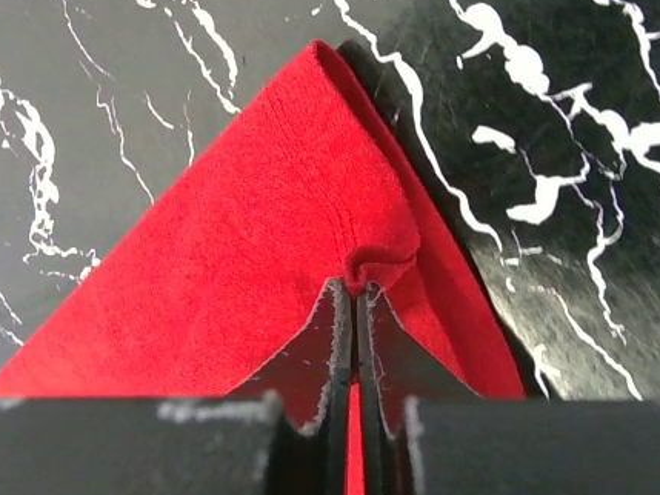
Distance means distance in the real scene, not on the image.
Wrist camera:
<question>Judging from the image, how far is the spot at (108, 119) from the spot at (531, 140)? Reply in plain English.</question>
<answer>Somewhere around 15.6 centimeters.</answer>
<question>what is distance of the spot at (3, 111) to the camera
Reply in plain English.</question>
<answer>It's roughly 25.7 centimeters from the lens.</answer>
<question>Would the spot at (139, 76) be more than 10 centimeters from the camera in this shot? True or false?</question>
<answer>True.</answer>
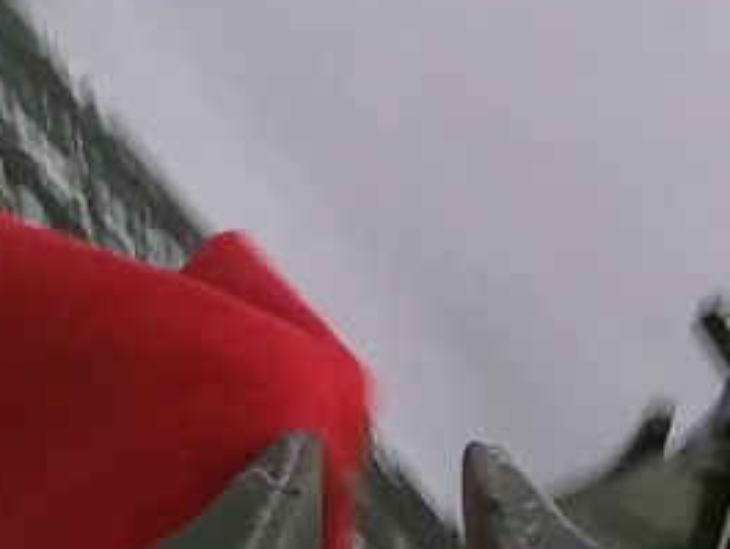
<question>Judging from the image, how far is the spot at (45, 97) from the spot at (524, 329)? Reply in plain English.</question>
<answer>Somewhere around 42.2 centimeters.</answer>
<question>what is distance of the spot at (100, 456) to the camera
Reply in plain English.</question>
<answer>It's roughly 16.3 centimeters from the lens.</answer>
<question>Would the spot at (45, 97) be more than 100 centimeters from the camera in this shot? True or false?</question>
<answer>False.</answer>
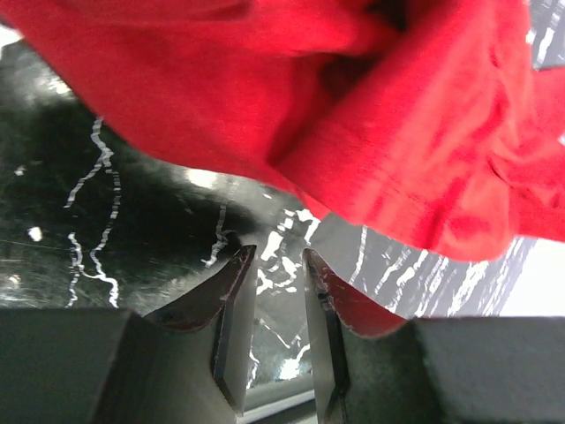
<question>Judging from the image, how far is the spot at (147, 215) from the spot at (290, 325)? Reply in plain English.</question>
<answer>Somewhere around 11.3 centimeters.</answer>
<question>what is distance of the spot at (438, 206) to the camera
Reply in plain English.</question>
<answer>It's roughly 19.3 centimeters from the lens.</answer>
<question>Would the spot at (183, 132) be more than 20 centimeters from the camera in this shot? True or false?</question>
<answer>False.</answer>
